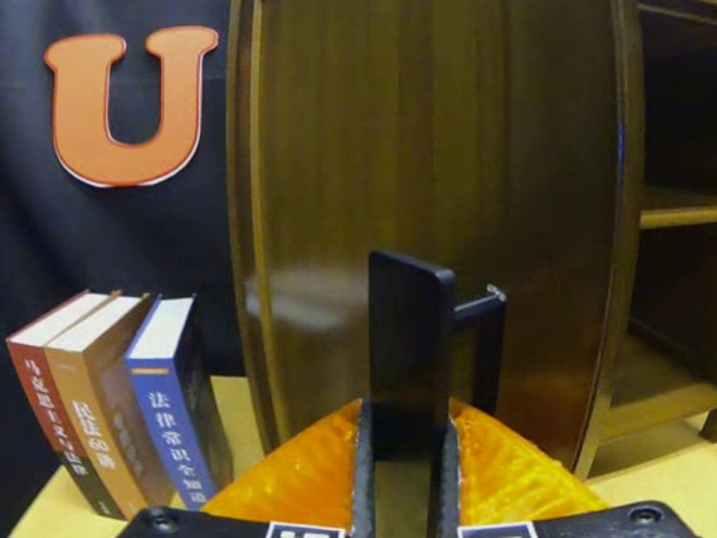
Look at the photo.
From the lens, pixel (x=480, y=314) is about 14.0 cm away.
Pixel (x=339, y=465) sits 10.7 cm from the camera.
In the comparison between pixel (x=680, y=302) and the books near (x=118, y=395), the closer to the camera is the books near (x=118, y=395).
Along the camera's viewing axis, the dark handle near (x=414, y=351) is 11.9 cm out.
